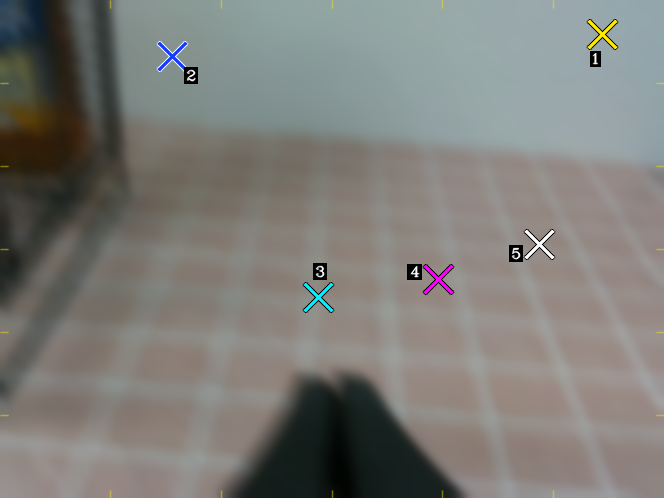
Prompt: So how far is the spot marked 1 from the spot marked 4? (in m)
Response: Around 0.271 m, point to point.

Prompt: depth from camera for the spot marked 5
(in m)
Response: I'd say 0.470 m.

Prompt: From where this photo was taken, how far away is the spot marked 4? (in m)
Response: 0.425 m or so.

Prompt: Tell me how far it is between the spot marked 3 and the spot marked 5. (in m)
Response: Roughly 0.181 m.

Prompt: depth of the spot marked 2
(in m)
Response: I'd say 0.549 m.

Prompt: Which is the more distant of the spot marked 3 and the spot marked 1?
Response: Farther: the spot marked 1

